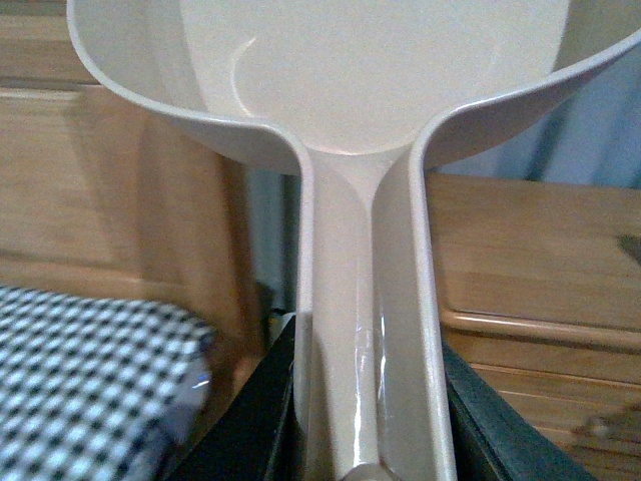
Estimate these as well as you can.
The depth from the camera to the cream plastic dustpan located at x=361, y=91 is 175 millimeters.
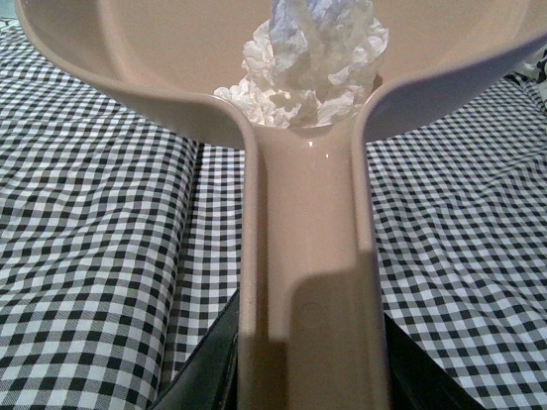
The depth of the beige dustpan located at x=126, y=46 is 185 millimeters.
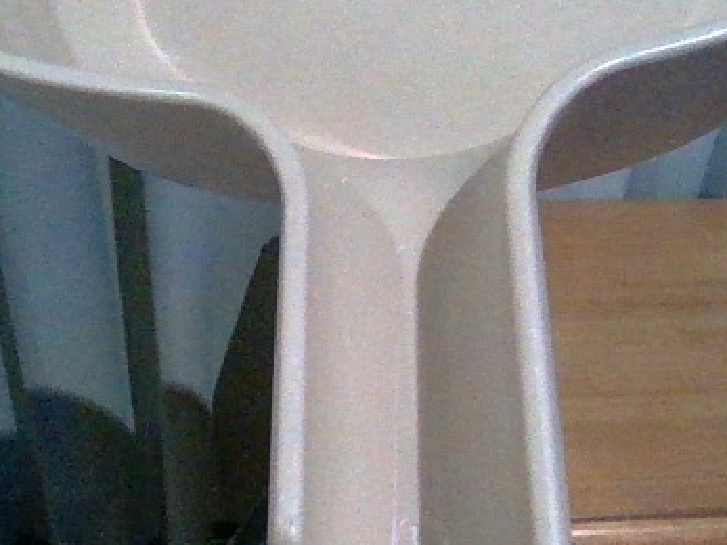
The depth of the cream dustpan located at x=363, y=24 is 181 millimeters.
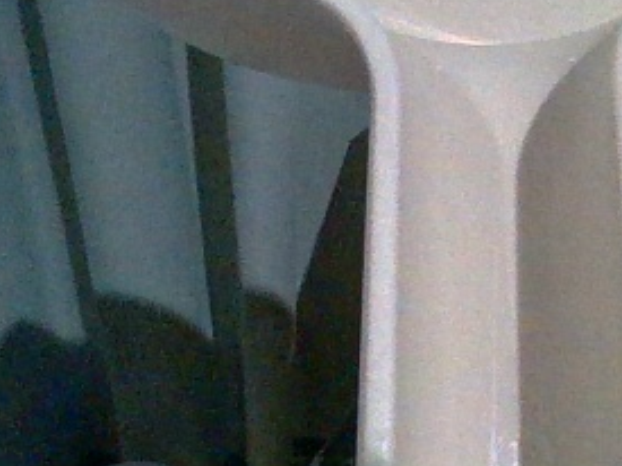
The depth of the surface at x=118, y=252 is 814 millimeters.
